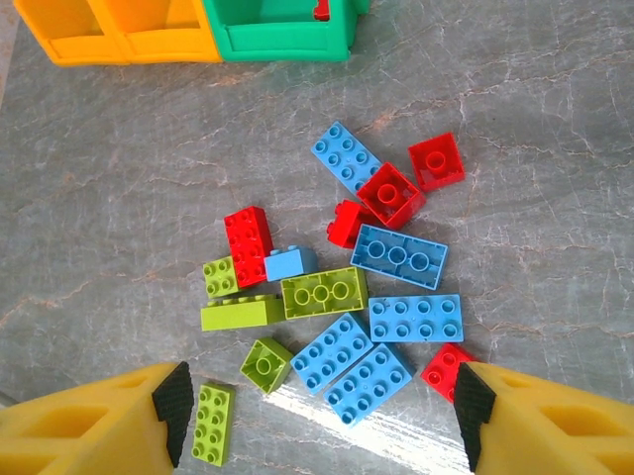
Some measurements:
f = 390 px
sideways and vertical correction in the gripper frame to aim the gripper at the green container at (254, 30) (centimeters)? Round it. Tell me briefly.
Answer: It's 6 cm to the left and 9 cm up.
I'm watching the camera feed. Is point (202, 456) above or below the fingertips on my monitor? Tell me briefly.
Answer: Point (202, 456) appears below the fingertips in the shot.
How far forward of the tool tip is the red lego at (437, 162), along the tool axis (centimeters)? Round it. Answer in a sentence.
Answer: The forward distance from the fingertips along the gripper's pointing direction to the red lego at (437, 162) is 20 cm.
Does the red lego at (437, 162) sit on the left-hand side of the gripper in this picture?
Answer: No
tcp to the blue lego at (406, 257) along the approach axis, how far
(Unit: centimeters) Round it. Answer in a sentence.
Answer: The blue lego at (406, 257) lies ahead of the gripper tips, along the gripper axis, by 17 cm.
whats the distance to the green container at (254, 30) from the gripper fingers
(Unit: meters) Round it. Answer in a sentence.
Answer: The green container at (254, 30) sits 0.30 m from the gripper's fingertips.
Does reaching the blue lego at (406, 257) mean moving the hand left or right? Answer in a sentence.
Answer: Horizontally, the blue lego at (406, 257) is offset from the gripper to the right.
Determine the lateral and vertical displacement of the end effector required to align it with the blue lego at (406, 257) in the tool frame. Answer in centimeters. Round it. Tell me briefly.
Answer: Move 6 cm to the right and 6 cm down.
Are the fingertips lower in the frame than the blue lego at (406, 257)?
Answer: Yes.
